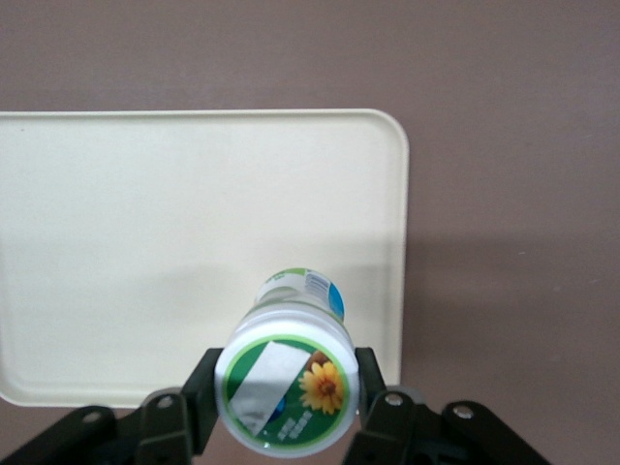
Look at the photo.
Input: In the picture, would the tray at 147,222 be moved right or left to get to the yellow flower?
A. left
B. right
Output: B
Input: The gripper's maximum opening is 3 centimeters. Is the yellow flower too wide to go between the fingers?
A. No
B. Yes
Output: A
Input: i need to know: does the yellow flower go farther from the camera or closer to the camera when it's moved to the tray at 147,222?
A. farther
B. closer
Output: A
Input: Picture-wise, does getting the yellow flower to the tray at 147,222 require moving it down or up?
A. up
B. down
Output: A
